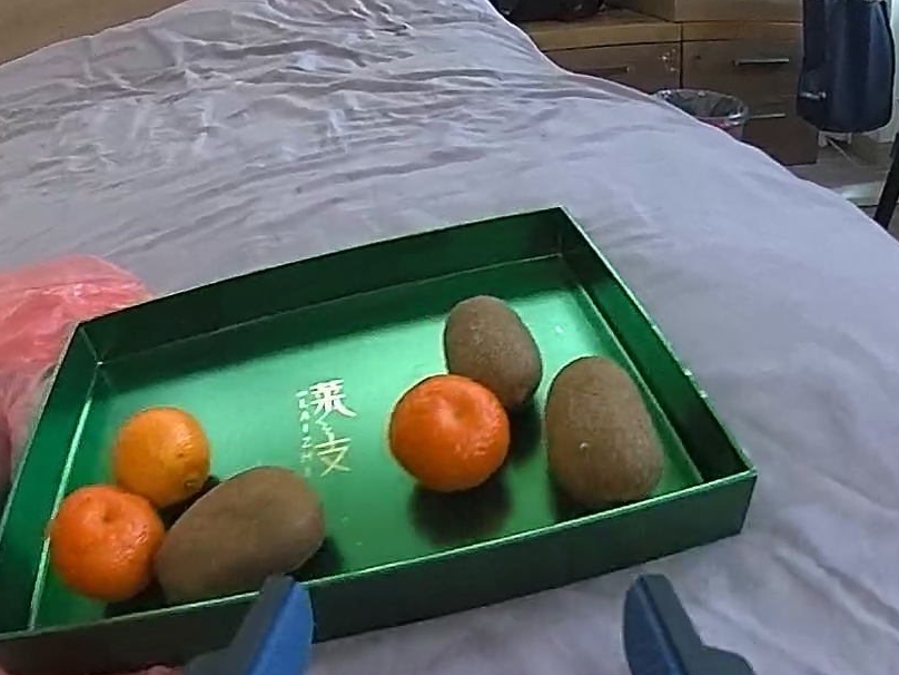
**Question:** Without touching the camera, which way should the green tray at [254, 354] be moved sideways so that it's centred horizontally in the frame?
**Answer:** Right

**Question:** For the green tray at [254, 354], the stationary target, which direction must the brown kiwi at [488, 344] be moved horizontally in the image?
**Answer:** Left

**Question:** Along the horizontal axis of the image, is the green tray at [254, 354] left or right of the tangerine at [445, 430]?
**Answer:** Left

**Question:** With the gripper camera view in mind, would the tangerine be wider than 100 mm?
**Answer:** No

